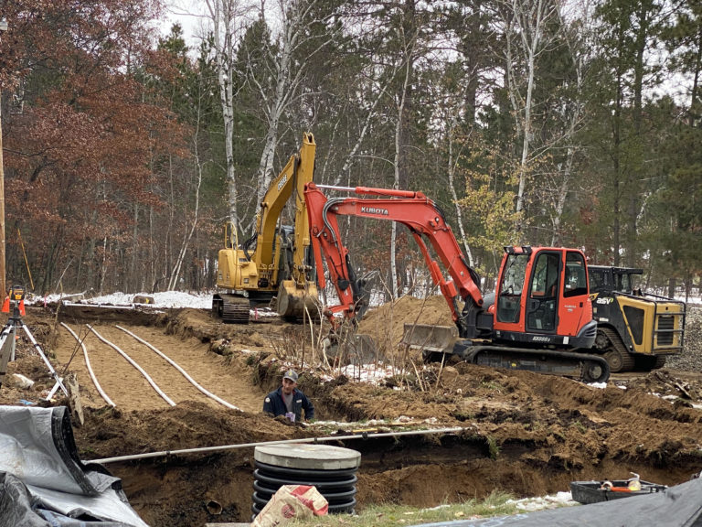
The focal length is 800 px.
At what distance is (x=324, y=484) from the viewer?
5934 mm

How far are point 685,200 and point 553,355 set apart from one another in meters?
8.97

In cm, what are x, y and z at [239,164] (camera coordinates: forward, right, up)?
(3638, -506, 448)

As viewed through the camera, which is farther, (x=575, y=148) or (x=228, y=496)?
(x=575, y=148)

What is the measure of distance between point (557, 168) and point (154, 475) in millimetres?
26892

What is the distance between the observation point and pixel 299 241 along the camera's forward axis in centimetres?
1856

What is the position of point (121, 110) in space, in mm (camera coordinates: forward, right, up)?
(30234, -8636, 5752)

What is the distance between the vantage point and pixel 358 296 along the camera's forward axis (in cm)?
1589

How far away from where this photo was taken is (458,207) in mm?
27781

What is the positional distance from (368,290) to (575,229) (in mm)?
12924

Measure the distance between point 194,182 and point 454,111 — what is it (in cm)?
1731

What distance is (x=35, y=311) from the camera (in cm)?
2303

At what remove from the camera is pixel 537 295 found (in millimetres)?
14883

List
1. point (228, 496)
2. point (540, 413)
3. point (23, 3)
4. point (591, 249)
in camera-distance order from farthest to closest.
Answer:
point (591, 249), point (23, 3), point (540, 413), point (228, 496)

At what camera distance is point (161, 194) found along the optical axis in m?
42.9

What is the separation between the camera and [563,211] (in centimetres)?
3453

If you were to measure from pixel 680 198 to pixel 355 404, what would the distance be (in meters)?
13.9

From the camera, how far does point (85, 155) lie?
27203mm

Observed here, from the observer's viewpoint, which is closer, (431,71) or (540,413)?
(540,413)

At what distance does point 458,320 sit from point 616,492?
1057cm

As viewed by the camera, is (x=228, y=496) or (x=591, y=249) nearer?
(x=228, y=496)

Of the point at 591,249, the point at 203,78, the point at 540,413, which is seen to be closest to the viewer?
the point at 540,413

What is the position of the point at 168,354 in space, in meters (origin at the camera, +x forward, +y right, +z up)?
(17.84, -4.04, -2.02)
